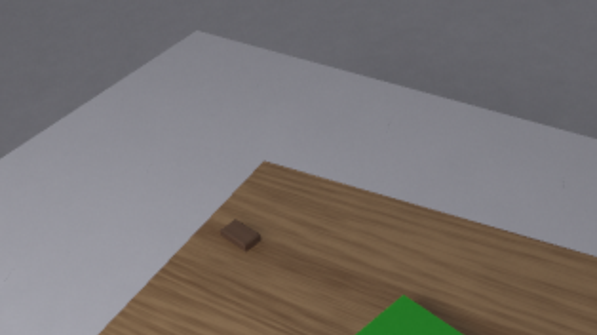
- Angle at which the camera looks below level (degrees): 38
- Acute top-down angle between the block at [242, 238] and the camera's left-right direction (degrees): 44
